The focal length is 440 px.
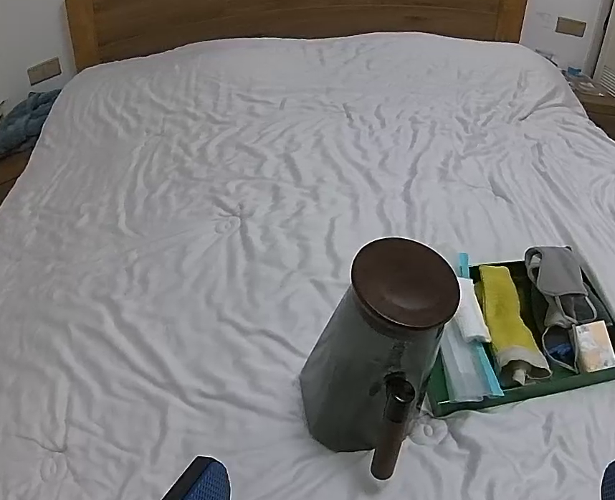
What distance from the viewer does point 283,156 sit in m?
0.94

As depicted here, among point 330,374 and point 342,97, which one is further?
point 342,97

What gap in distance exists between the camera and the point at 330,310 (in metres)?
0.59

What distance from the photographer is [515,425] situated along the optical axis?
1.409ft

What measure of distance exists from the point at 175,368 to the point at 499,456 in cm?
41.1

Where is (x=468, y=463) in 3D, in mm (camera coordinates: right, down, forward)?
(166, 226, 407)

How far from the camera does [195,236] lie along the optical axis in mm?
753

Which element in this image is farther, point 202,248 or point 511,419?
point 202,248

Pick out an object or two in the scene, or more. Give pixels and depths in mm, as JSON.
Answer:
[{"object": "dark jar", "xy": [380, 354], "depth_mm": 344}]

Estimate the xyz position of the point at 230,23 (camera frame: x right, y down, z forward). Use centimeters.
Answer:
(-35.1, -90.9, 160.2)

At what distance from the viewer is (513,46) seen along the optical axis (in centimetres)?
130.7

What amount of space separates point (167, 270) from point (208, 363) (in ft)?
0.68

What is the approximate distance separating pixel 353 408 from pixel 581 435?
0.28 metres

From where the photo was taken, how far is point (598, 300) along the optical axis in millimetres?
530

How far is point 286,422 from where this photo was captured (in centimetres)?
47.4

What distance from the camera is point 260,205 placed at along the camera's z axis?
0.80 m

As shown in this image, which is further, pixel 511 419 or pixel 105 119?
pixel 105 119

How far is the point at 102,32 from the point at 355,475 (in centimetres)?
188.6
